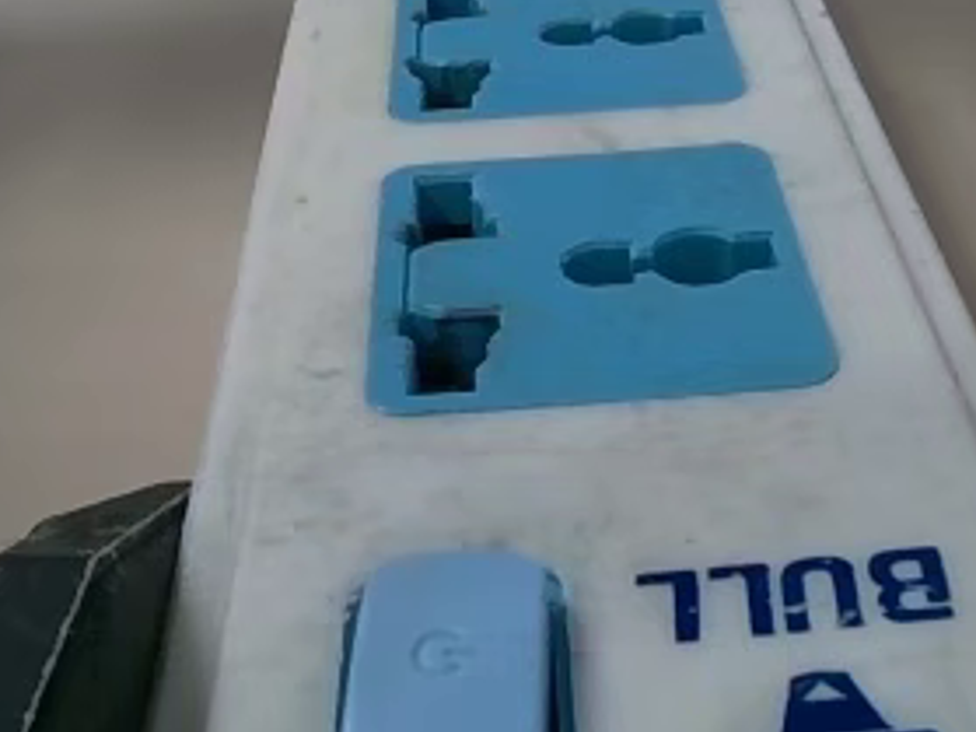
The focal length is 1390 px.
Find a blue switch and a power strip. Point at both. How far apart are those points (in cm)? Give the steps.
Blue switch: pixel (460, 628), depth ~ 7.3 cm
Power strip: pixel (652, 705), depth ~ 7.1 cm
Gap in the image plane ~ 1.1 cm
Depth gap = 7.3 - 7.1 = 0.2 cm
Total distance = sqrt(gap in the image plane**2 + depth gap**2) = sqrt(1.1**2 + 0.2**2) = 1.1 cm
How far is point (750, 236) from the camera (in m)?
0.10
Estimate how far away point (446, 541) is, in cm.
8.1
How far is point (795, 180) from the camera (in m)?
0.11
